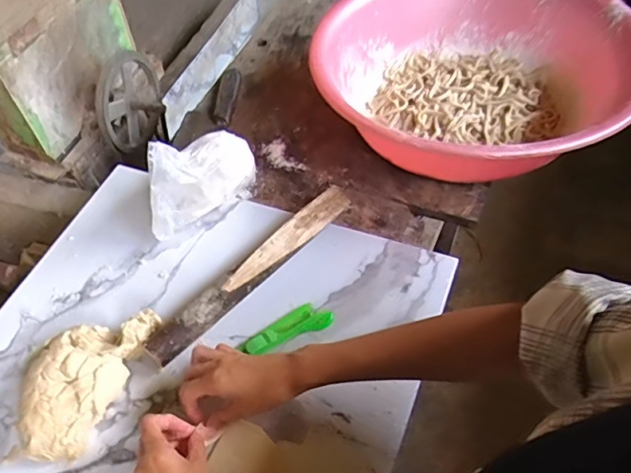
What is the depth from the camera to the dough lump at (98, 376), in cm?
53.2
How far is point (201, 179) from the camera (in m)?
0.602
